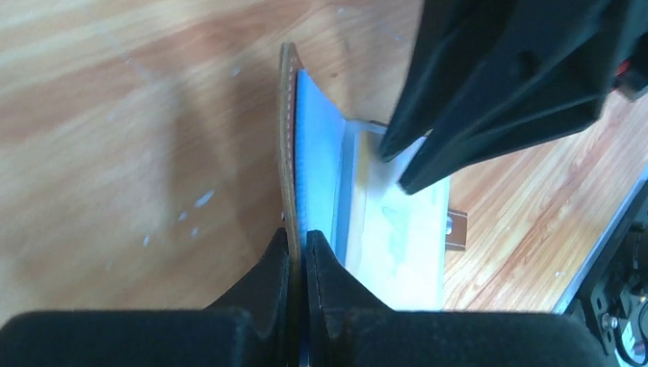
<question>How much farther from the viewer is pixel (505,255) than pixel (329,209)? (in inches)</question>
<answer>Roughly 4.3 in farther from the camera.</answer>
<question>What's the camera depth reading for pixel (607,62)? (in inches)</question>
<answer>The depth is 5.1 in.</answer>
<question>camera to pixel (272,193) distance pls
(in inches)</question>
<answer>The camera is 7.1 in from pixel (272,193).</answer>
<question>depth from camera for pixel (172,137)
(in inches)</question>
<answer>6.1 in from the camera.</answer>
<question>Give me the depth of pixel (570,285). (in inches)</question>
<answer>13.4 in.</answer>
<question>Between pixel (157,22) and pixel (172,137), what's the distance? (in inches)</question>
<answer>Roughly 1.7 in in a straight line.</answer>
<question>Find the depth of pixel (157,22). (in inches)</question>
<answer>Around 6.0 in.</answer>
